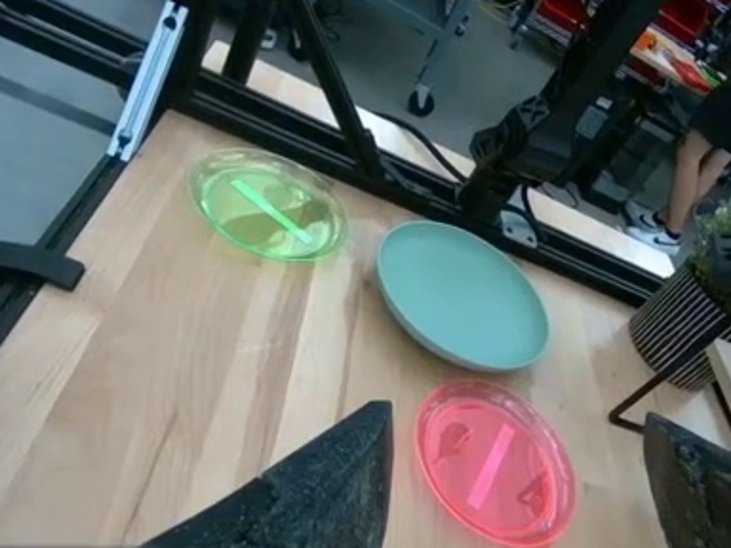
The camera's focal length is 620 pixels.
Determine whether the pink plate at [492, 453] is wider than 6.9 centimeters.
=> yes
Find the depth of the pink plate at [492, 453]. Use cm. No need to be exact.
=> The camera is 53 centimeters from the pink plate at [492, 453].
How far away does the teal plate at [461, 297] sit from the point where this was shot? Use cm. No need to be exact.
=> Close to 64 centimeters.
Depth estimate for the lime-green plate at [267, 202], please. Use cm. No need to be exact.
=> Roughly 61 centimeters.
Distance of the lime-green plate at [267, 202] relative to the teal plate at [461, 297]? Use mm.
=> The distance is about 215 millimeters.
